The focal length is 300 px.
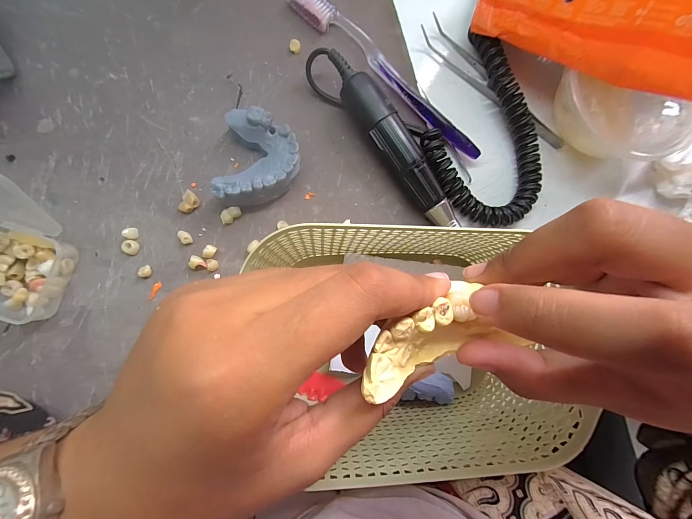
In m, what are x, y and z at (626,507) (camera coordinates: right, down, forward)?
(0.149, 0.132, 0.157)

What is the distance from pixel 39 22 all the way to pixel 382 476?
14.38 inches

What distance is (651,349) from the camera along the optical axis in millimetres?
59

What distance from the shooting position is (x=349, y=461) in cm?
14.3

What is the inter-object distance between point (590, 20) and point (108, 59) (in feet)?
1.057

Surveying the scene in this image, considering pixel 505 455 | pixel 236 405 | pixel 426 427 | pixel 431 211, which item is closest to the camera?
pixel 236 405

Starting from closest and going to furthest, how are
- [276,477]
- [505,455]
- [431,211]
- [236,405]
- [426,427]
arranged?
[236,405], [276,477], [505,455], [426,427], [431,211]

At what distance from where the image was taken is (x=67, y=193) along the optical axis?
0.207 m

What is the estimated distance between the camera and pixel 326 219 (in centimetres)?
22.1

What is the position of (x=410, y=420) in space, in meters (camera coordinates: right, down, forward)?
(0.040, 0.100, 0.184)

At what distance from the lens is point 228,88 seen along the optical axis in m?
0.221

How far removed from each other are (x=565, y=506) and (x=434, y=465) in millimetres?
86

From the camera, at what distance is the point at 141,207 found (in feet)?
0.687

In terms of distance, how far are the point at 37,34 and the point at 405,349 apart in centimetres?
32.5

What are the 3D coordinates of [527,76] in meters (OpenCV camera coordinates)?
(0.154, -0.155, 0.250)

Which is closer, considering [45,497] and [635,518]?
[45,497]

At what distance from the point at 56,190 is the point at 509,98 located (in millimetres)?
337

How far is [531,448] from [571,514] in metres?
0.046

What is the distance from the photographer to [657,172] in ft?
0.797

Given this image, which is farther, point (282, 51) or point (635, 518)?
point (282, 51)

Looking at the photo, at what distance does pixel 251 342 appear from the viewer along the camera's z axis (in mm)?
70

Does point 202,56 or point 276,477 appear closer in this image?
point 276,477

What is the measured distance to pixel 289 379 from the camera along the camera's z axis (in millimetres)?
69
